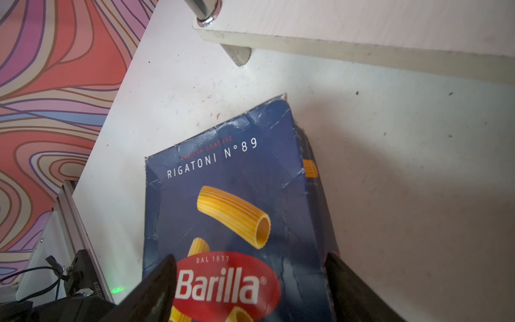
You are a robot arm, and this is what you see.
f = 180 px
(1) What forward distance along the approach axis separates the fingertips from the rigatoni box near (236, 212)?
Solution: 25 mm.
